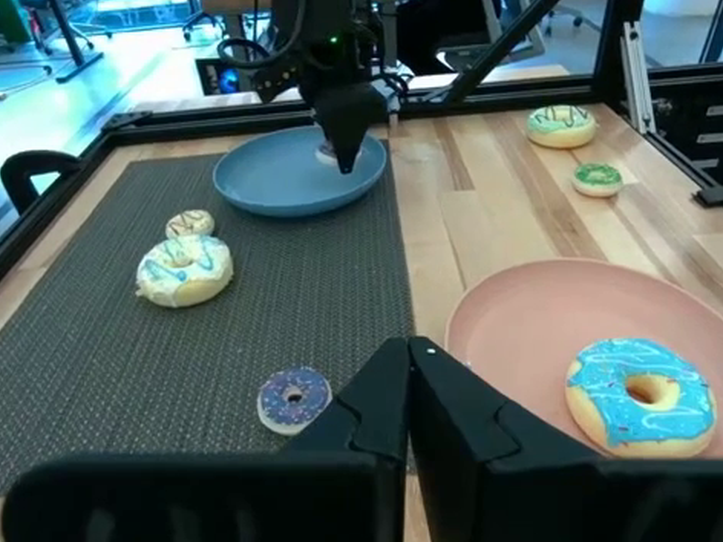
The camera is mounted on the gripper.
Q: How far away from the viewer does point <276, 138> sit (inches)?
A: Its depth is about 26 inches.
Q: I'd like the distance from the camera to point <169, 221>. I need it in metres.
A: The camera is 0.56 metres from point <169, 221>.
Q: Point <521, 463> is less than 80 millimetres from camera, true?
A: Yep
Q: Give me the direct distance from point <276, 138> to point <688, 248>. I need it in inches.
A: Somewhere around 19 inches.
